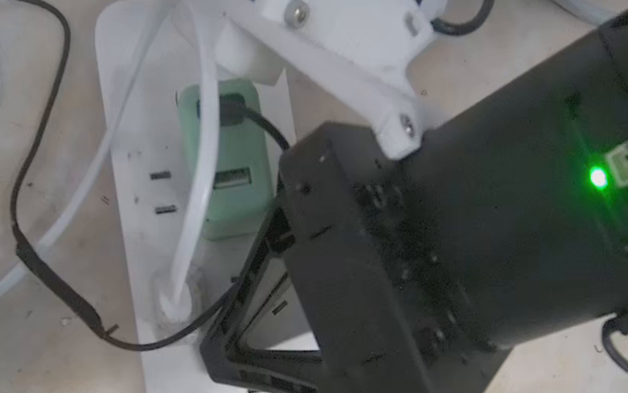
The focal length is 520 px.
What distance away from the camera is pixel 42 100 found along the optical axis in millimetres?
212

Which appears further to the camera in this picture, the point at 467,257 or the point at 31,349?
the point at 31,349

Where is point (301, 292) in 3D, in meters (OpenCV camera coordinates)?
(-0.003, 0.022, 0.122)

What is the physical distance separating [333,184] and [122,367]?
135mm

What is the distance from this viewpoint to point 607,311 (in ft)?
0.376

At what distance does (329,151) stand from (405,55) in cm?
4.7

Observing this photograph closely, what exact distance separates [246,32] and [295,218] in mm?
63

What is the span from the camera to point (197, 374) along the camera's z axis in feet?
0.664

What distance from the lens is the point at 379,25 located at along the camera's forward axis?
0.506ft

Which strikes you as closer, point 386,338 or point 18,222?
point 386,338

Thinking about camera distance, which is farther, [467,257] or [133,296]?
[133,296]

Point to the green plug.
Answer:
(224, 181)

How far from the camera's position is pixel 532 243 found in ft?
0.375

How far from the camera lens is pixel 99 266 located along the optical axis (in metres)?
0.206

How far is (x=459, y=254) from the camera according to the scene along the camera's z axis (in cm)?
12.1

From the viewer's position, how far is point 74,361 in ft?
0.642

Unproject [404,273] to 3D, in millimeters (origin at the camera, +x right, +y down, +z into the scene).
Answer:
(19, 17, 117)

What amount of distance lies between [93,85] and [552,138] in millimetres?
180
